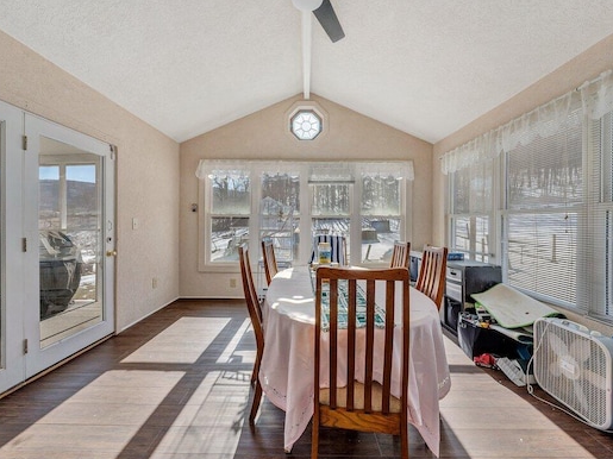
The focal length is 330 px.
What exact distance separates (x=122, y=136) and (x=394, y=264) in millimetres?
3106

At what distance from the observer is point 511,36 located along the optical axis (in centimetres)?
239

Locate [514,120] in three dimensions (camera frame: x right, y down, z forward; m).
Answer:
(1.92, -1.00, 2.97)

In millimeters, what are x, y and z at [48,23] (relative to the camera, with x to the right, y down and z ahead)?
(-1714, -1373, 2198)

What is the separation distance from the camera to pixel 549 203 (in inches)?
106

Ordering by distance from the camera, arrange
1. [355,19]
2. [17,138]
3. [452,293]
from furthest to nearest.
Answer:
[452,293] → [355,19] → [17,138]

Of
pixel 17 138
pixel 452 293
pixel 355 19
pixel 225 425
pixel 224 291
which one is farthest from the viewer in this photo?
pixel 224 291

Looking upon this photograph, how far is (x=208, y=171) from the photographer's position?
189 inches

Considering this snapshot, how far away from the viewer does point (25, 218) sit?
232 centimetres

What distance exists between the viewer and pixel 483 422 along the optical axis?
1911 millimetres

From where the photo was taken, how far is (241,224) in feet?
16.2

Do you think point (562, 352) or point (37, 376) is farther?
point (37, 376)

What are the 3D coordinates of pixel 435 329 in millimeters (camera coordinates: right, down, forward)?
(626, 488, 1572)

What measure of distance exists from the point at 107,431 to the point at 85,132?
2431 mm

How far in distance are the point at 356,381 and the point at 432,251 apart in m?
1.28

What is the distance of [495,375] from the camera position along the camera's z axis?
2.51m

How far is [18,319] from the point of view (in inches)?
89.0

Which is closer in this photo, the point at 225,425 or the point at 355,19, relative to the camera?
the point at 225,425

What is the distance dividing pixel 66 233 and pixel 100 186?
0.62 m

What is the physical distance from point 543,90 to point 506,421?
258 centimetres

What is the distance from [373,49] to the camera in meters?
3.10

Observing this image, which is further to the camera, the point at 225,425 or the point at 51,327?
the point at 51,327

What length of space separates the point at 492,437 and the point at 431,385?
28.6 inches
